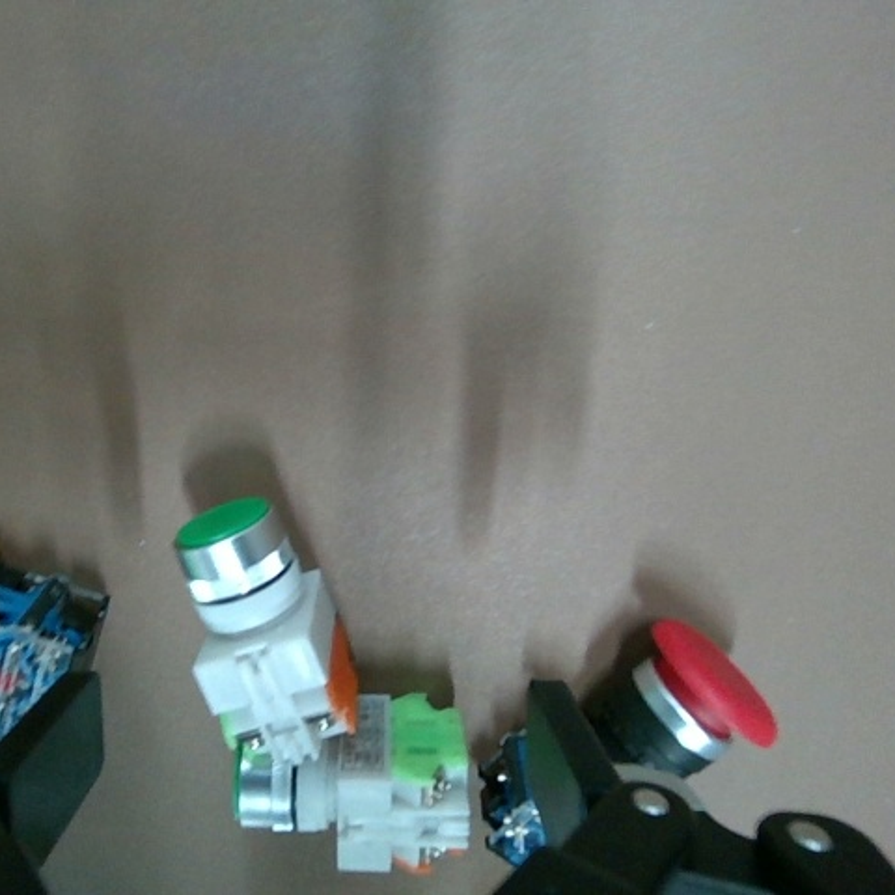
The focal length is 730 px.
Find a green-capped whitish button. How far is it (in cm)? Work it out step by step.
Position in the image: (228, 521)
Edges: (176, 541), (270, 503)
Size in pixels = √((270 - 176)² + (541 - 503)²) = 101 px
True size ≈ 2.4 cm
Distance = focal length · true size / size in pixels = 730 · 2.4 / 101 = 17.3 cm
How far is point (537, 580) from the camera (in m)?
0.201
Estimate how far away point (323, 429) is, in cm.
19.0
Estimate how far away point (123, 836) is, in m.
0.231
